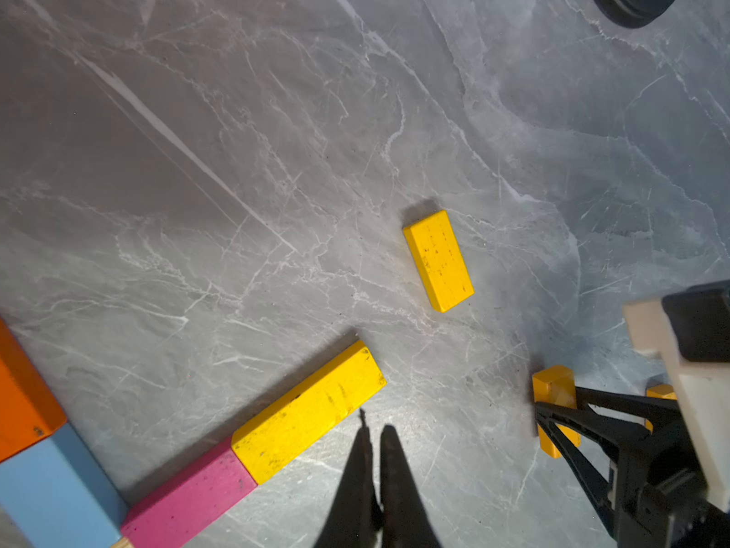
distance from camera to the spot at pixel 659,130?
28cm
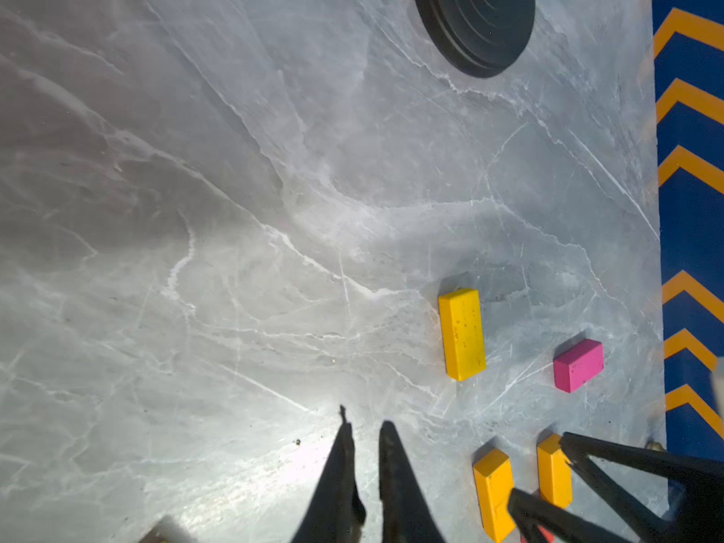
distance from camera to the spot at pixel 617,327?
35cm
